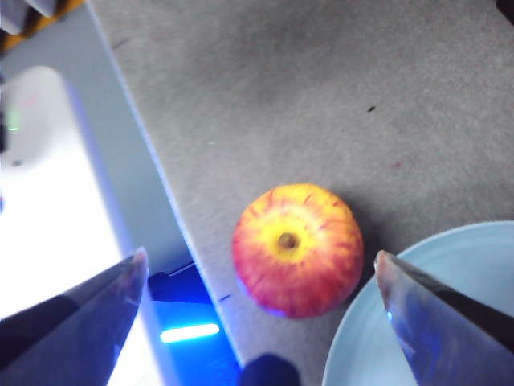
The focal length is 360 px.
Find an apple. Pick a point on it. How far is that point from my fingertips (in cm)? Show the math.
Where the fingertips would meet: pixel (263, 261), depth: about 13.4 cm
Apple: pixel (297, 248), depth: about 17.8 cm
Forward = object depth - fingertip depth = 17.8 - 13.4 = 4.4 cm
Right of the fingertips: about 1.7 cm
Down from the fingertips: about 0.2 cm
Straight-line distance = sqrt(forward^2 + right^2 + down^2) = sqrt(4.4^2 + 1.7^2 + 0.2^2) = 4.7 cm
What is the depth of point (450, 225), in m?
0.22
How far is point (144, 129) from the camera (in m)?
0.28
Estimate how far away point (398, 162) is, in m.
0.24
